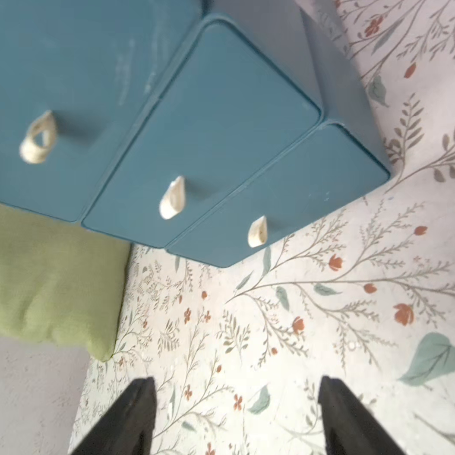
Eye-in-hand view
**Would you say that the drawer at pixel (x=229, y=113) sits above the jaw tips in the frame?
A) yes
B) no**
A)

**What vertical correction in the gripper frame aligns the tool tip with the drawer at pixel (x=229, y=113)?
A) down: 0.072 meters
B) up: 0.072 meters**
B)

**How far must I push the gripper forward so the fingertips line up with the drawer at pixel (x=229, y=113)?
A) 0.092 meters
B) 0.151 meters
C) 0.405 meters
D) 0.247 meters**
A)

